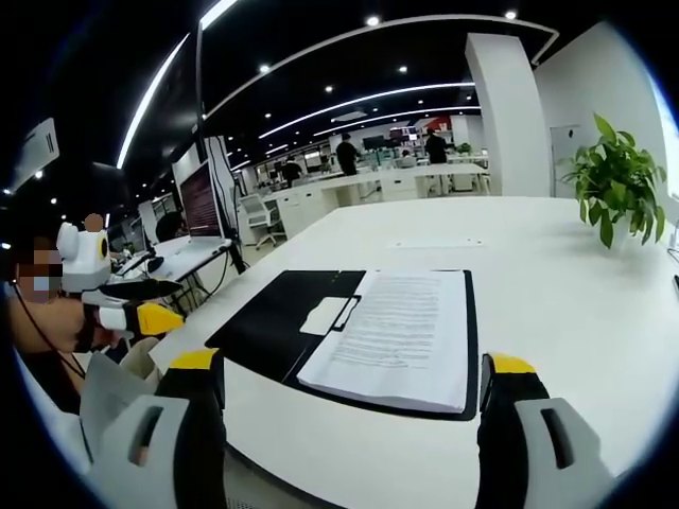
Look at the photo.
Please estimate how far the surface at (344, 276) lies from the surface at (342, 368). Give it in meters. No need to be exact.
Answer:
They're about 0.3 m apart.
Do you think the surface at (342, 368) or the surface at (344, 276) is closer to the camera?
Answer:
The surface at (342, 368) sits closer.
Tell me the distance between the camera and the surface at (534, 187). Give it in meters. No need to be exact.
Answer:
Maybe 1.9 m.
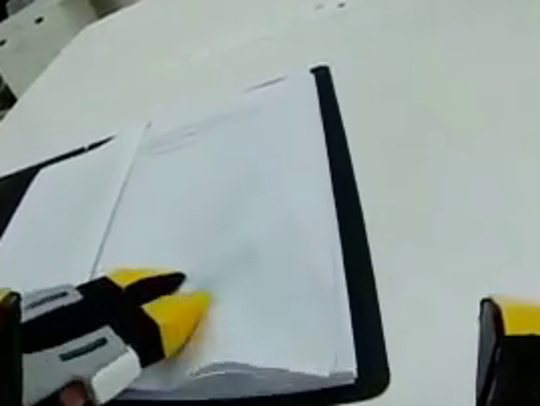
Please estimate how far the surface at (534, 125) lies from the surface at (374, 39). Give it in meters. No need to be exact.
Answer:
They're about 0.2 m apart.
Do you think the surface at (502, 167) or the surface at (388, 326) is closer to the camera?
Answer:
The surface at (388, 326) sits closer.
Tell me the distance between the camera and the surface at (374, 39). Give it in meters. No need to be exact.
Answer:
Maybe 0.4 m.
